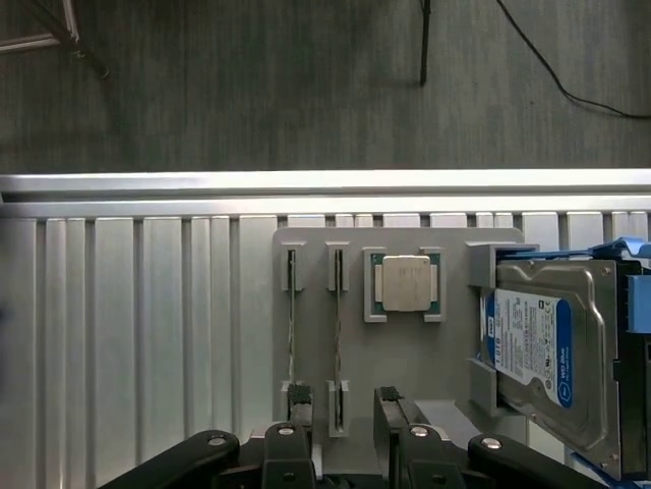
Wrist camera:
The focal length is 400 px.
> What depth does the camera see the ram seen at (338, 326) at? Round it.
0.32 m.
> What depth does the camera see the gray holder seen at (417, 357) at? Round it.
0.33 m.
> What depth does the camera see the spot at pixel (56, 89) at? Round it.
1.15 m.
